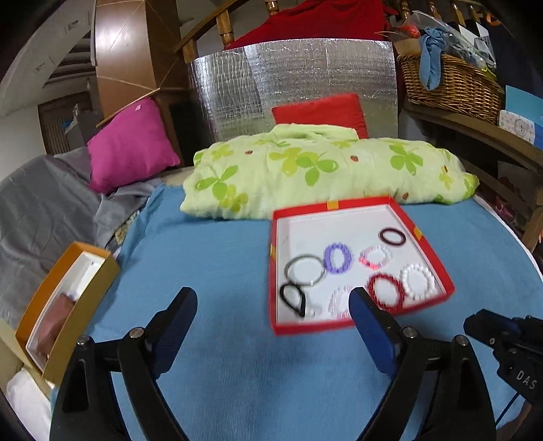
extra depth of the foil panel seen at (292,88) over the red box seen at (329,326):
57.7 centimeters
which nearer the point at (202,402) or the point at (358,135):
the point at (202,402)
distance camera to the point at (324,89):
78.9 centimeters
